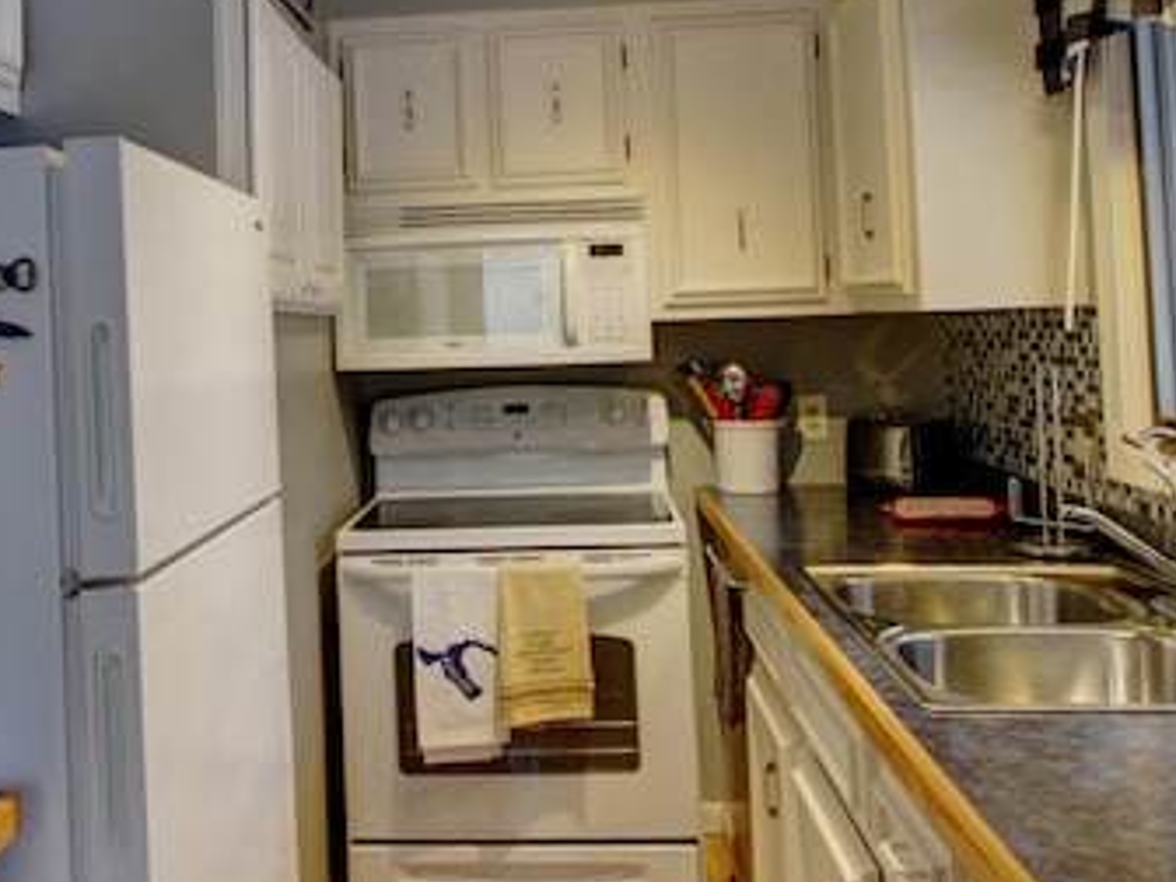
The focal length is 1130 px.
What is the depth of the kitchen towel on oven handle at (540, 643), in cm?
242.2
